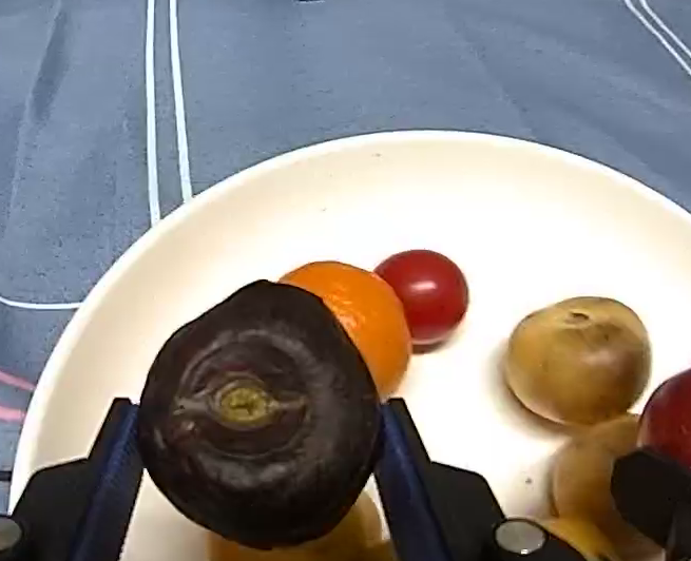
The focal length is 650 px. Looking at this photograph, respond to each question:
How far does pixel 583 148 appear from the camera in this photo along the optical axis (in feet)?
0.948

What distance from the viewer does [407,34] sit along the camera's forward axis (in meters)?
0.341

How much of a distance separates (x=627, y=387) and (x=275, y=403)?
113 mm

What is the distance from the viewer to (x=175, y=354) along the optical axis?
113mm

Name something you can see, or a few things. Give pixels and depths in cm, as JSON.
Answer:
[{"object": "dark purple fruit", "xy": [258, 418], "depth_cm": 10.7}, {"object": "white plate", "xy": [467, 180], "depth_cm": 23.4}]

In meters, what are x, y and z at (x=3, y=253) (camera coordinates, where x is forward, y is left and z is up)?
(0.220, 0.128, 0.009)

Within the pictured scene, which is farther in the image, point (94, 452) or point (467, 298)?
point (467, 298)

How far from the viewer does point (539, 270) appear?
231mm

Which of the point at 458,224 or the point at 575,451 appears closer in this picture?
the point at 575,451

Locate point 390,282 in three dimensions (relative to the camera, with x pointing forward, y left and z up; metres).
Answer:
(0.195, -0.014, 0.000)

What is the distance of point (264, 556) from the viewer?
13.4 centimetres

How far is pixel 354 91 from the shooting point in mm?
307

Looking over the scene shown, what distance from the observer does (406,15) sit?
0.353 meters

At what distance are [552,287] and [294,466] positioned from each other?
0.501 ft

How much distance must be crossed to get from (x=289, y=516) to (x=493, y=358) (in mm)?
124

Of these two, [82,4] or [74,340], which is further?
[82,4]

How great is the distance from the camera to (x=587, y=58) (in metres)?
0.336
